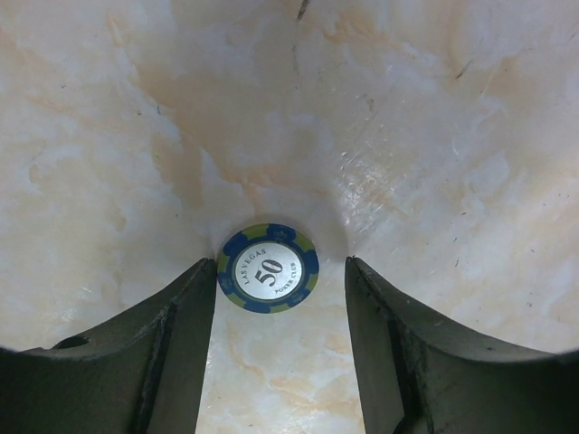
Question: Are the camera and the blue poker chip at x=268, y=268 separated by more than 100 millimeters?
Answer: yes

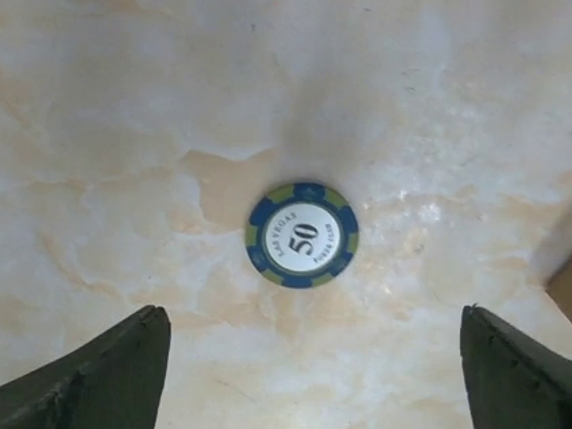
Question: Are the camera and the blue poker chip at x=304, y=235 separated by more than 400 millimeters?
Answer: no

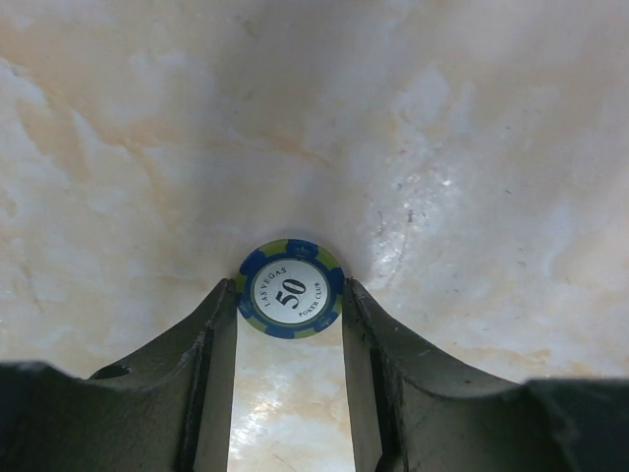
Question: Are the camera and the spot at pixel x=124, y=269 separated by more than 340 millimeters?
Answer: no

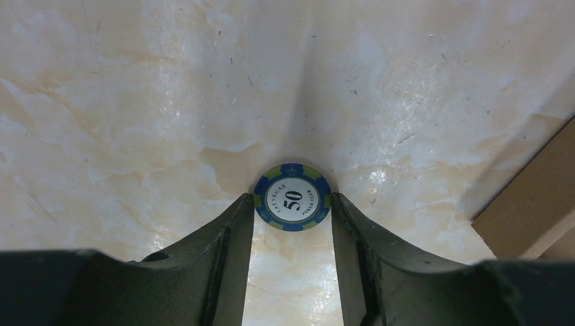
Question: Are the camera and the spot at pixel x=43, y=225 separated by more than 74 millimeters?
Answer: yes

